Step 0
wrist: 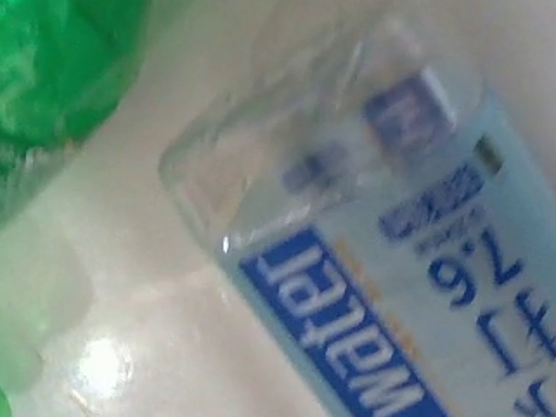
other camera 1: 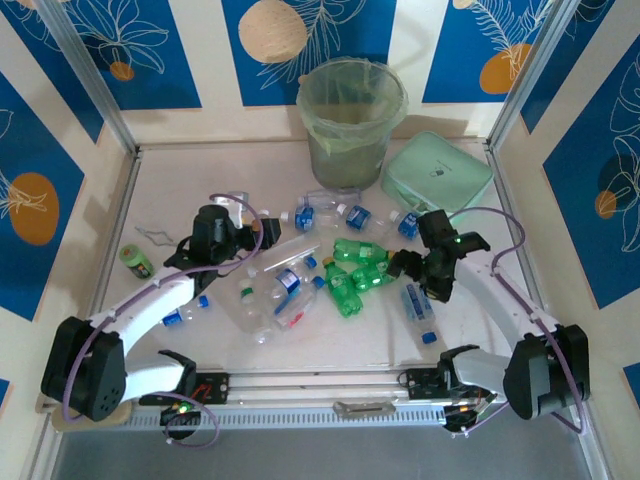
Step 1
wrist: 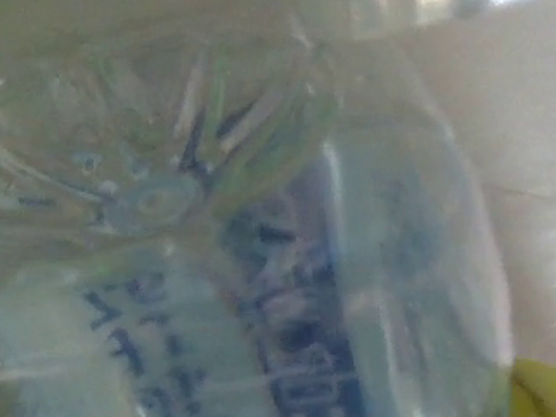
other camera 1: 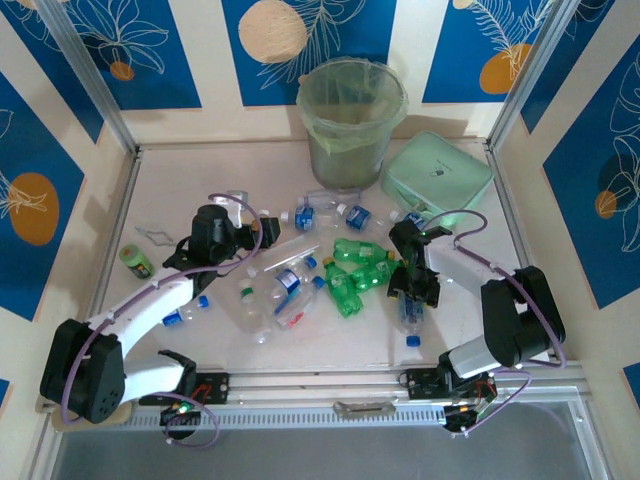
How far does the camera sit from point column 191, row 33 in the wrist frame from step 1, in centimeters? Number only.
8.2

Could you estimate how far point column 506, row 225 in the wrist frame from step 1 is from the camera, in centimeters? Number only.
10.9

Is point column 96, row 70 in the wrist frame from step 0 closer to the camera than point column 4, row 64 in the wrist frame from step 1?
No

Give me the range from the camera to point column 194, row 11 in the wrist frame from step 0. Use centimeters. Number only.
15.4

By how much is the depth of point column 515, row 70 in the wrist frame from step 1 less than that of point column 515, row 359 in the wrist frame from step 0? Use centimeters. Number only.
2.2

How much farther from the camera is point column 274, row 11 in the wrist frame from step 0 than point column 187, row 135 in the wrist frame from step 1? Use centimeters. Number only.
6.7

